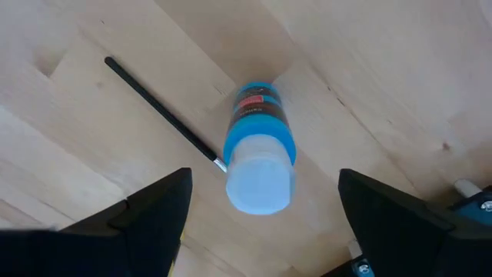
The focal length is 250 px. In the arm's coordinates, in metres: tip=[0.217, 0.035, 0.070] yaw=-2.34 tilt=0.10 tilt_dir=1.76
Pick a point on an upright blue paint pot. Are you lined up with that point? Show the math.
Upright blue paint pot: at (258, 157)
Going straight down, the gripper lands at: (268, 179)
Gap right in the image ≈ -0.005 m
Gap up in the image ≈ 0.018 m
Image right, in the arm's axes = (cos(yaw), sin(yaw)) = (cos(-2.34), sin(-2.34)) = (-0.696, -0.718)
Image up, in the arm's axes = (-sin(yaw), cos(yaw)) = (0.718, -0.696)
Move = gap right · image right + gap up · image up = -0.005 · (-0.696, -0.718) + 0.018 · (0.718, -0.696) = (0.016, -0.009) m
New position = tip + move = (0.217, 0.035) + (0.016, -0.009) = (0.233, 0.026) m
Length of the move = √(0.016² + (-0.009)²) = 0.018 m
Lined up (within 0.02 m)? 0.018 < 0.02, so yes
